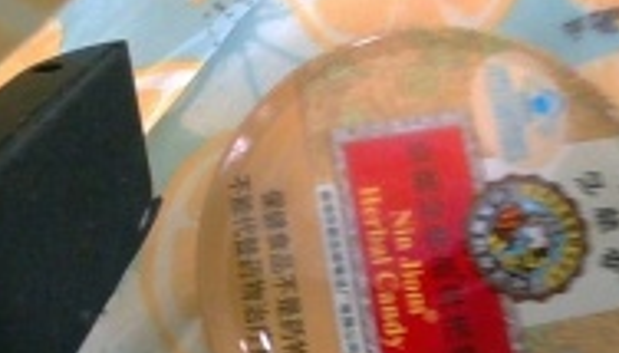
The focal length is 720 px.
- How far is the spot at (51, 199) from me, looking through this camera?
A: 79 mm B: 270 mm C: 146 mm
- A
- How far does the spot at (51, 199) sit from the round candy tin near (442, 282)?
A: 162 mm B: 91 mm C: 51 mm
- C
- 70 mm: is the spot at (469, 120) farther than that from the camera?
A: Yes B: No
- A
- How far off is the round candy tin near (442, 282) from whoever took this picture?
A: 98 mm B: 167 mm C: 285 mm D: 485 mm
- A
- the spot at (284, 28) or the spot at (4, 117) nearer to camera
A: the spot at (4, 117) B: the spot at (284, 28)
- A
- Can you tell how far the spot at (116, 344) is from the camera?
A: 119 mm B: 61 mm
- A
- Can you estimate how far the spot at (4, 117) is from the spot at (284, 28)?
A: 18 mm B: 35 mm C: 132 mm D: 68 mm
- D
